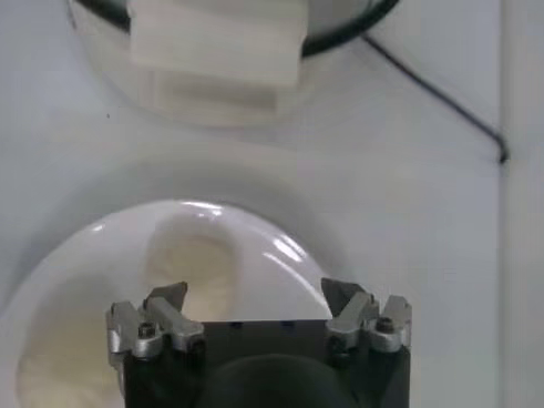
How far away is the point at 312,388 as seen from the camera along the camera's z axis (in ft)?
0.392

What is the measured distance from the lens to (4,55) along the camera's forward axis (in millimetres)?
330

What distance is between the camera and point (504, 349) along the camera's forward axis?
40.7 centimetres

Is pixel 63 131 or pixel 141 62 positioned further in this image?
pixel 63 131

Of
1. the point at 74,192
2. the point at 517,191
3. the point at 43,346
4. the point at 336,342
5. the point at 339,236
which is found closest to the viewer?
the point at 336,342

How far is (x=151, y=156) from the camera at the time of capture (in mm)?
349

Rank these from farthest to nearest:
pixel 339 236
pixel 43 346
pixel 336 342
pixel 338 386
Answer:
pixel 339 236 → pixel 43 346 → pixel 336 342 → pixel 338 386

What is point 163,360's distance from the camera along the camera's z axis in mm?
140

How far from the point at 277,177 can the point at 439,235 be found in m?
0.191

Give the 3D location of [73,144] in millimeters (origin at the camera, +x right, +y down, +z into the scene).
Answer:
(-188, -56, 333)

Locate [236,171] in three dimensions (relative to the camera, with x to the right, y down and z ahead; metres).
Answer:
(-0.036, -0.033, 0.367)

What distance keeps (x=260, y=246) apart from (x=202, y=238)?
0.055 meters

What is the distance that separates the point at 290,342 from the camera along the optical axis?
0.149 meters

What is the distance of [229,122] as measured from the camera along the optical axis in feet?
1.202

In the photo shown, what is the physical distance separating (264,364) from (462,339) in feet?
1.139

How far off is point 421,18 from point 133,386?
490 millimetres

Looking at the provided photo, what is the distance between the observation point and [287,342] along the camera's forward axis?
149mm

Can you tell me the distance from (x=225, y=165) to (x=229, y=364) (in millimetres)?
254

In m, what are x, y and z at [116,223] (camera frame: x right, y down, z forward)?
(-0.135, 0.017, 0.307)

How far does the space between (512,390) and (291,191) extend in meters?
0.317

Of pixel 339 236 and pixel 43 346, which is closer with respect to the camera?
pixel 43 346

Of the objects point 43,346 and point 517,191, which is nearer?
point 43,346

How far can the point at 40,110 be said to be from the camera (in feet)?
1.085
